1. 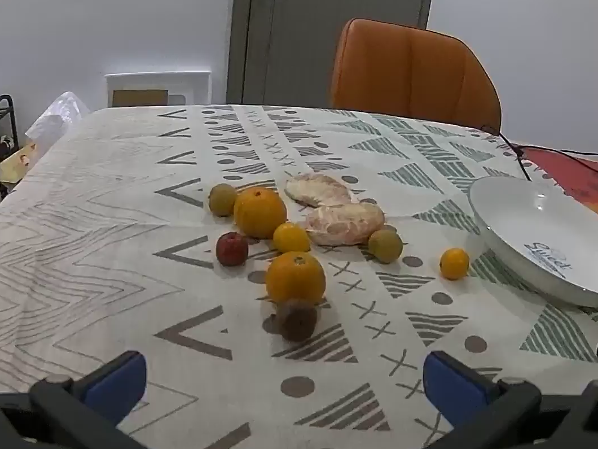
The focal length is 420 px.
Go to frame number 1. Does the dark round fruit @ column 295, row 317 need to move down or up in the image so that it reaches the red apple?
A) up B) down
A

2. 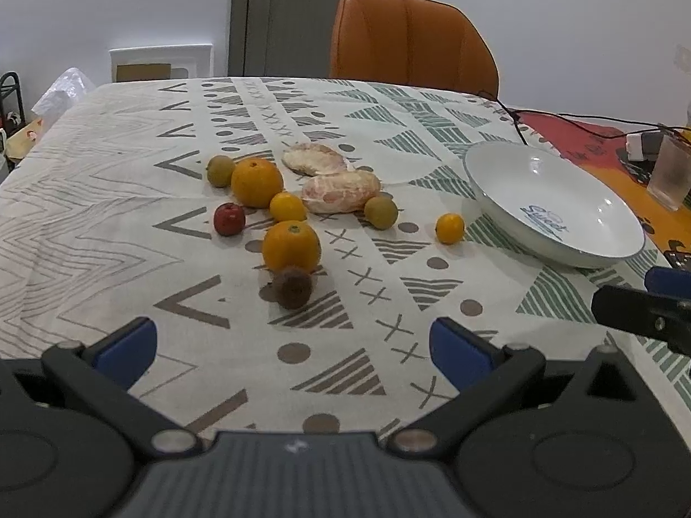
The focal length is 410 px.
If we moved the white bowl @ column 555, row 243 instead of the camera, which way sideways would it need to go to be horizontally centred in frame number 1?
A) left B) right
A

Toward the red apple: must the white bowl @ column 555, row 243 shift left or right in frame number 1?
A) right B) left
B

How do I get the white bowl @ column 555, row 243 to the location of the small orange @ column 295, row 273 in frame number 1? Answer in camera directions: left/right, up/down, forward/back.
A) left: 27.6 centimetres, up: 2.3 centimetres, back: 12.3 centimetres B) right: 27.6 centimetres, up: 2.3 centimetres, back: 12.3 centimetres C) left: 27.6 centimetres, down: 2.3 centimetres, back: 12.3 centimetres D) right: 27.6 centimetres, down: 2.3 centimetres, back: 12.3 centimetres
C

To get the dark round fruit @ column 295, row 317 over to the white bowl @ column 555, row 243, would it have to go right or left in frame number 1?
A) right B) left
A

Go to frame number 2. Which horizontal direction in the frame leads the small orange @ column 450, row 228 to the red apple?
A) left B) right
A

